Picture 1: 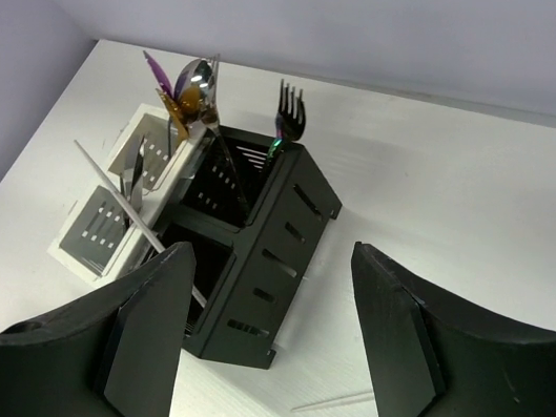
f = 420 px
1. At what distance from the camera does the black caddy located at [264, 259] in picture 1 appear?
34.8 cm
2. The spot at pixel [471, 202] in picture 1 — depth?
40.3 cm
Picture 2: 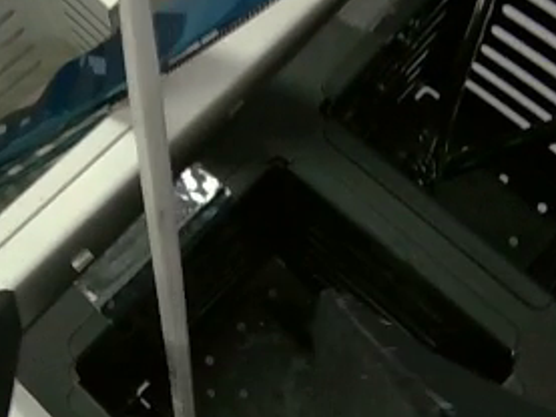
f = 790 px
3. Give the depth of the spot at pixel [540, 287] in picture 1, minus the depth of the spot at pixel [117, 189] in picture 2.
15.4 cm
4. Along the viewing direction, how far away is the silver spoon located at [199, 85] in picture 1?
36.1 cm
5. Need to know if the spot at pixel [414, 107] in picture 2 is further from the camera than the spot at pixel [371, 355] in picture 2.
yep
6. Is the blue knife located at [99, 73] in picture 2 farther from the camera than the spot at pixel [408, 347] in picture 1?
yep
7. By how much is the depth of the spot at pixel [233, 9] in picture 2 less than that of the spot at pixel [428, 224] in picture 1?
24.3 cm
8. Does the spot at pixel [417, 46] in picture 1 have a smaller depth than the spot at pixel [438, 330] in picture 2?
nope
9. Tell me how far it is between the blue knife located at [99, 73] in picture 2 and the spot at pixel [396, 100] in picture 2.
10.0 cm
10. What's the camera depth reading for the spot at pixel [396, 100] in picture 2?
26.1 cm
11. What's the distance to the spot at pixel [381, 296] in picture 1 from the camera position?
10.9 cm
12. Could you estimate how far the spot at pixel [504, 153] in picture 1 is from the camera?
40.9 cm
